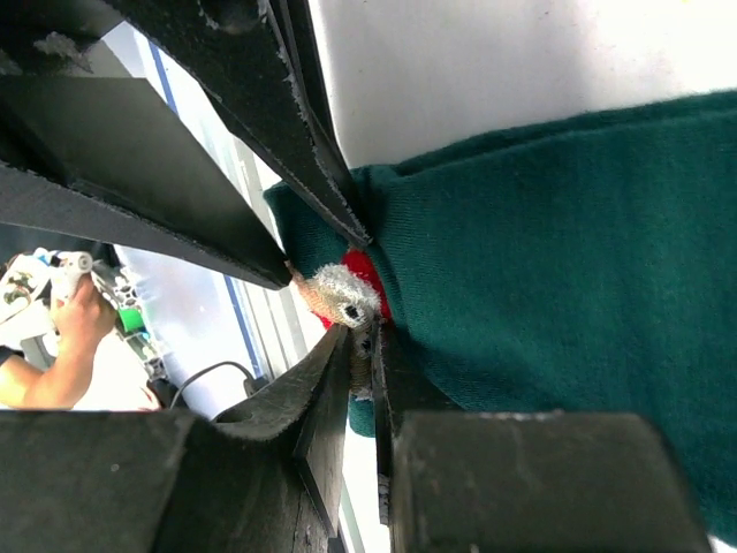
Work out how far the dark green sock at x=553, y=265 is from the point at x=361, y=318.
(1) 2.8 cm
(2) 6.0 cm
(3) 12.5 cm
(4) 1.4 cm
2
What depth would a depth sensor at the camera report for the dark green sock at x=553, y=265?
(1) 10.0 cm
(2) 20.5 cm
1
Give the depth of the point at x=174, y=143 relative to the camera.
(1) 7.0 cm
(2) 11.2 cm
2
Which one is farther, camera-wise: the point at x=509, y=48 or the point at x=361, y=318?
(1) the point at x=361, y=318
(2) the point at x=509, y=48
1
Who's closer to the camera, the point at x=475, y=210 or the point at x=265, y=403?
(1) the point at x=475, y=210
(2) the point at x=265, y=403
2
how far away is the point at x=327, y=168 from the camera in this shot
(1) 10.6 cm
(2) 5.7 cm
1
